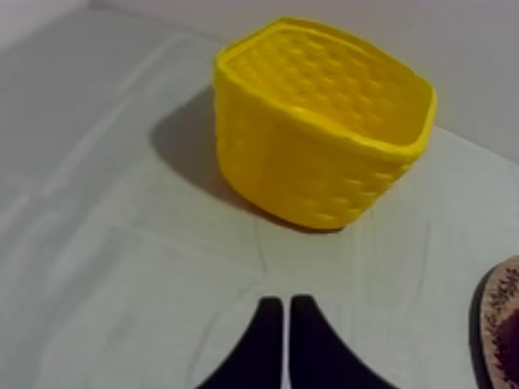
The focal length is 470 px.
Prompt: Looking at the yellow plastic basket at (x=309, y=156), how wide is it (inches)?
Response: around 6.7 in

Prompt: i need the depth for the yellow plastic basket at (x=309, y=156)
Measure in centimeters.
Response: around 35.6 cm

